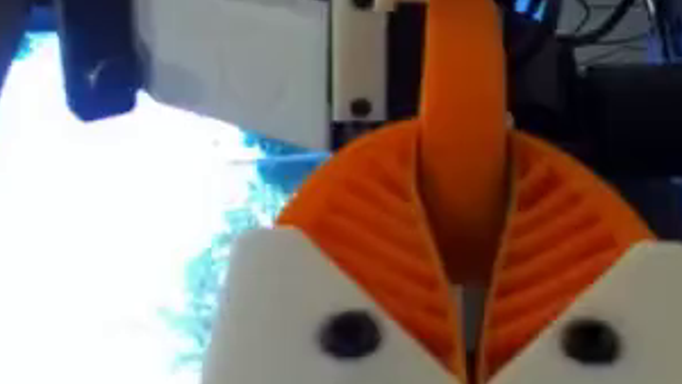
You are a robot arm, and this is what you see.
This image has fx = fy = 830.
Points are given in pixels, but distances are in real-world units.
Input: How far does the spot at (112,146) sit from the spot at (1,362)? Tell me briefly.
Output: The distance is about 0.88 m.
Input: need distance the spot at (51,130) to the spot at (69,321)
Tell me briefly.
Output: 0.83 m
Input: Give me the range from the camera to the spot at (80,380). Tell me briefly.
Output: About 2.83 m from the camera.
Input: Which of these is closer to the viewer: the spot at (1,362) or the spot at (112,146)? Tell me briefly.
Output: I'd say the spot at (1,362).
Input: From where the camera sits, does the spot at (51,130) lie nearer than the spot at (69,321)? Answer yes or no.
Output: No.
